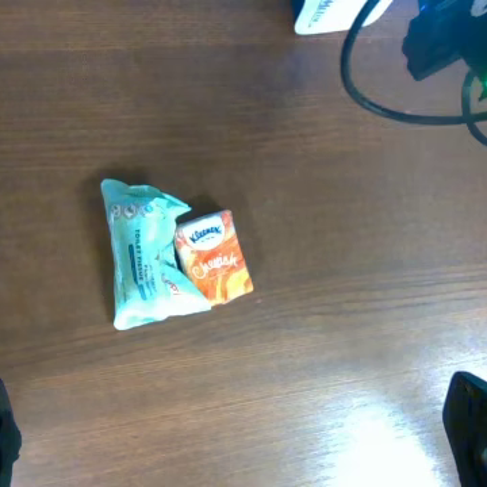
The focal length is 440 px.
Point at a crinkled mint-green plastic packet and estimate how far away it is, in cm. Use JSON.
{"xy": [156, 292], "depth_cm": 35.5}
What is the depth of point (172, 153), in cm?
39.8
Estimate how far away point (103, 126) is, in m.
0.385
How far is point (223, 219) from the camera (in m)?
0.383
